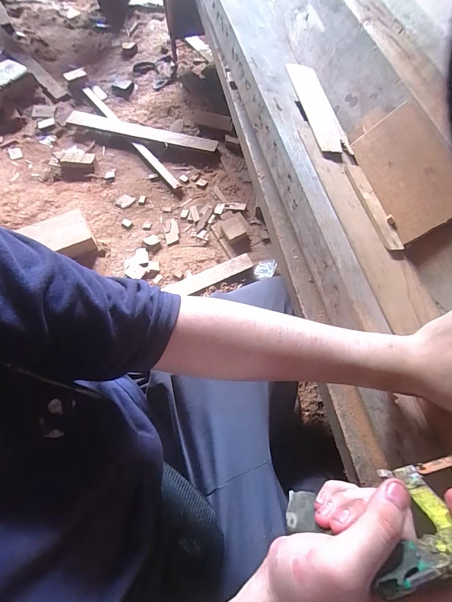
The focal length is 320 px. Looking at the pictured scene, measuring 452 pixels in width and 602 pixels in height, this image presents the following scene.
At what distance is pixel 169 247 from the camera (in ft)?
2.85

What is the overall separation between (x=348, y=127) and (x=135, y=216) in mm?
602

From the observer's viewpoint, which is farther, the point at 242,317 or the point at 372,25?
the point at 372,25

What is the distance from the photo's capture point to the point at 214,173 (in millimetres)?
946

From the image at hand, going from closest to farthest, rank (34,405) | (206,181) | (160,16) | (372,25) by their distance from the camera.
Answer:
1. (34,405)
2. (372,25)
3. (206,181)
4. (160,16)

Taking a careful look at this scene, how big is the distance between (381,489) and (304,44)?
77.9cm

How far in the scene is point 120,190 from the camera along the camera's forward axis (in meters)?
0.95

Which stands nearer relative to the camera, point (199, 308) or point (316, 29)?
point (199, 308)

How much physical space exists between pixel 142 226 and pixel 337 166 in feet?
1.89

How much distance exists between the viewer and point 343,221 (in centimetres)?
45.6

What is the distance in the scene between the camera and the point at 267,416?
476 millimetres

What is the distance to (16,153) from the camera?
3.457 feet

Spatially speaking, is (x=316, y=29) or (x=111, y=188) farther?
(x=111, y=188)

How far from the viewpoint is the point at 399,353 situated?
300 mm

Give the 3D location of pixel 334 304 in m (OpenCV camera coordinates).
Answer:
(0.146, 0.004, 0.420)

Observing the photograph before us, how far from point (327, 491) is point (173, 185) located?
87.4 centimetres

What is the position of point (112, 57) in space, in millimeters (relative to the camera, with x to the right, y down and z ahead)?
(-452, -979, 1292)

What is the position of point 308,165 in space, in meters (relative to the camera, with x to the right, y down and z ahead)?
(0.129, -0.210, 0.486)

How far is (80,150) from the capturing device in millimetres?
1033

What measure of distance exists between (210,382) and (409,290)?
307 mm

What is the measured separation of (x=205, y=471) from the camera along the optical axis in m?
0.42

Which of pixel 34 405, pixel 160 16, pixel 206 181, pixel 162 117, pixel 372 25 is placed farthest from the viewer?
pixel 160 16

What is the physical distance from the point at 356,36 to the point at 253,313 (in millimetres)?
563
